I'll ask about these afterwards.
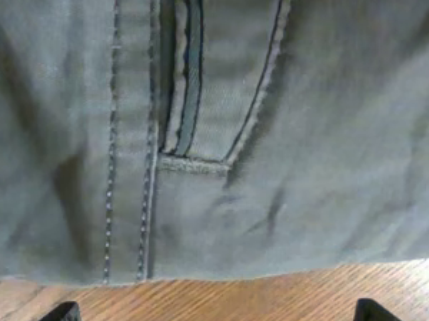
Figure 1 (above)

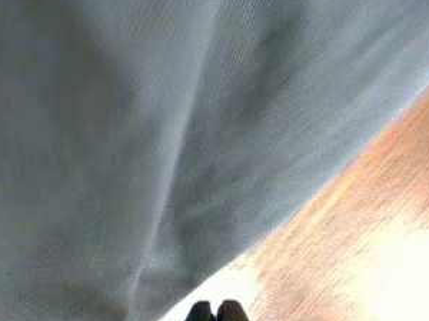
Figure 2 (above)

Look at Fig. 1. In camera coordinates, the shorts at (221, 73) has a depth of 13cm.
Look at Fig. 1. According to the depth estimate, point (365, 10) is 14cm from the camera.
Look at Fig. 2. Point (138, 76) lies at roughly 8cm from the camera.
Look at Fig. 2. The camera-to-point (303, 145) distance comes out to 9cm.
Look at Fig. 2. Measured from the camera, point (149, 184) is 9cm away.
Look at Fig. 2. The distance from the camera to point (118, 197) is 9cm.
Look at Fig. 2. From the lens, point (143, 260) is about 10cm away.
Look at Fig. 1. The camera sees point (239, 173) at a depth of 14cm.
